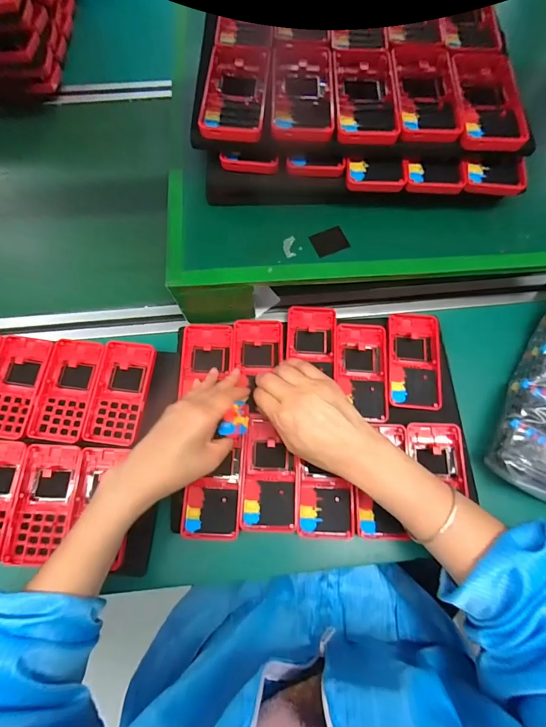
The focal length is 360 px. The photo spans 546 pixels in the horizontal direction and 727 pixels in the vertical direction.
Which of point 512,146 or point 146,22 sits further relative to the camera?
point 146,22

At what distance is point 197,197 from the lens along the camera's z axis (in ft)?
1.390

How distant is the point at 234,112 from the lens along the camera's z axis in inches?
14.40

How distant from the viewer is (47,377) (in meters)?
0.437

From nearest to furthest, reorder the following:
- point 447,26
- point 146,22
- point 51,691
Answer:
point 51,691
point 447,26
point 146,22

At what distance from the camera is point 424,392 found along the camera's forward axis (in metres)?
0.435

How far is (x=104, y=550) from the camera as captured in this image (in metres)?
0.307

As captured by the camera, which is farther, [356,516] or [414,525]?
[356,516]

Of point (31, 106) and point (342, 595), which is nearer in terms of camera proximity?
point (342, 595)

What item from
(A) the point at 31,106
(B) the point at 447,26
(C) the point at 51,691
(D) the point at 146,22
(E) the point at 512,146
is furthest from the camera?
(D) the point at 146,22

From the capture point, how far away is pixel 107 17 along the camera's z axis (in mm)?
855

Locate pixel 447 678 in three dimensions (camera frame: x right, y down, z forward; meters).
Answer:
(0.164, 0.296, 0.333)

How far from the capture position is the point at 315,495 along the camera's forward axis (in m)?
0.397

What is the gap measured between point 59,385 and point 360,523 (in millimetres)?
392

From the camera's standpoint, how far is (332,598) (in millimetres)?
414

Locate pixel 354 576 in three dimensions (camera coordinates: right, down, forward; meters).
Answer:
(0.098, 0.255, 0.426)

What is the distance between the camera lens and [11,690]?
0.848ft

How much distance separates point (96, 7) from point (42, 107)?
42.0cm

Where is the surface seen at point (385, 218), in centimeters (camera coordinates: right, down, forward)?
(13.3, -17.2, 41.9)

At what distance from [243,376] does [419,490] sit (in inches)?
8.91

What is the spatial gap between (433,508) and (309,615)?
19.4 centimetres

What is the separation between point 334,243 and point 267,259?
0.078 meters

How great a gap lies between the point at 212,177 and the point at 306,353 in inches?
9.12
